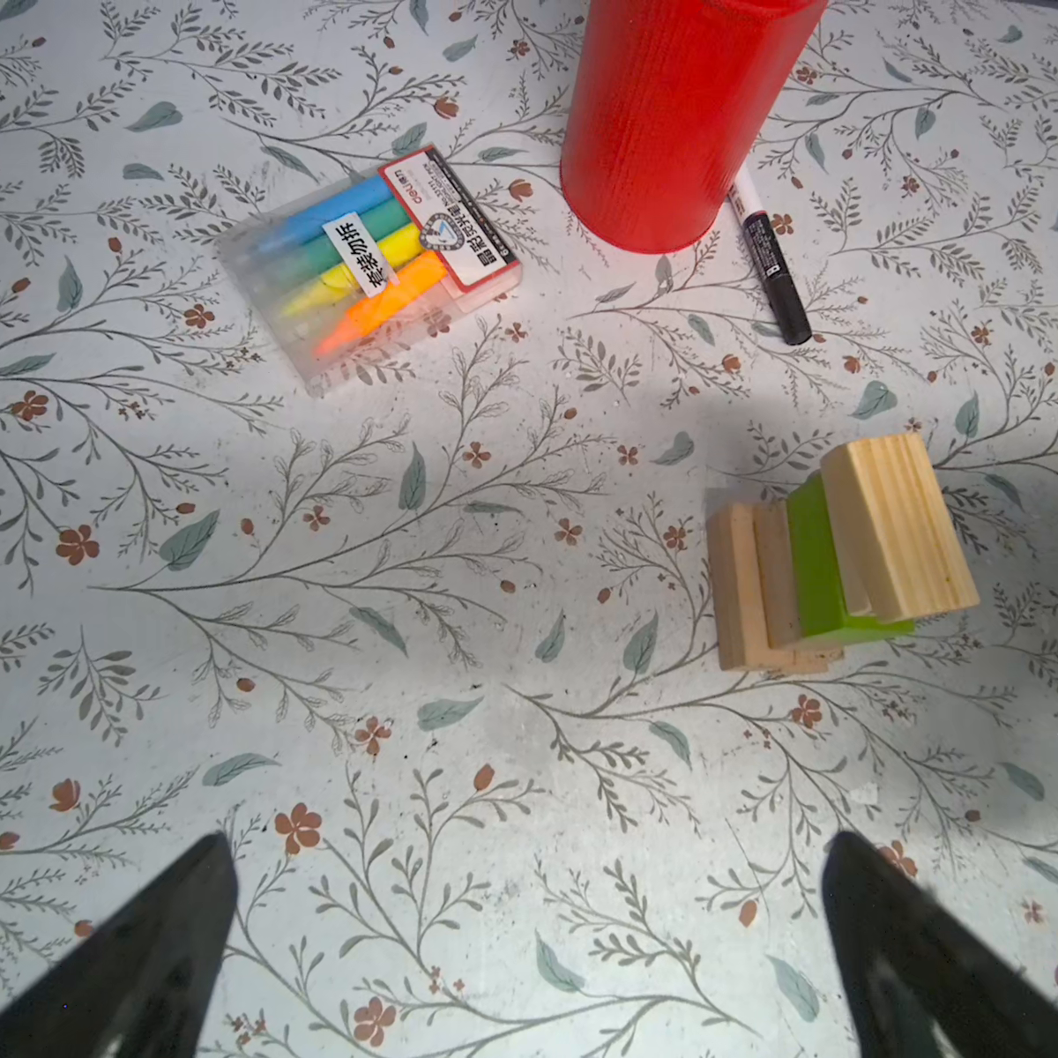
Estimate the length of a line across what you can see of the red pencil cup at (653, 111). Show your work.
Physical size ≈ 10.0 cm
Edges: (574, 96), (758, 131)
Size in the image = √((758 - 574)² + (131 - 96)²) = 187 px
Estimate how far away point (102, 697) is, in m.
0.267
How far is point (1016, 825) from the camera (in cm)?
29.6
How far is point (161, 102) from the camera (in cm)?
36.2
